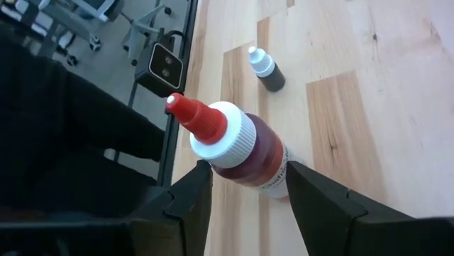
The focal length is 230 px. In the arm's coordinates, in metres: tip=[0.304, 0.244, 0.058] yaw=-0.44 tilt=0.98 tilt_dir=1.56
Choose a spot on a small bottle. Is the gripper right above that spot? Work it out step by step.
Small bottle: pixel (234, 139)
Going straight down, the gripper lands at: (250, 170)
Error right in the image ≈ 0.006 m (measured parallel to the ground, though from here the point appears left of the landing spot)
Error up in the image ≈ 0.003 m
Image right, in the arm's axes = (cos(yaw), sin(yaw)) = (cos(-0.44), sin(-0.44)) = (0.905, -0.426)
Image up, in the arm's axes = (-sin(yaw), cos(yaw)) = (0.426, 0.905)
Move = error right × image right + error up × image up = 0.006 × (0.905, -0.426) + 0.003 × (0.426, 0.905) = (0.007, 0.000) m
New position = tip + move = (0.304, 0.244) + (0.007, 0.000) = (0.311, 0.244) m
Distance to move = √(0.007² + 0.000²) = 0.007 m
Lined up (within 0.02 m)? 0.007 < 0.02, so yes
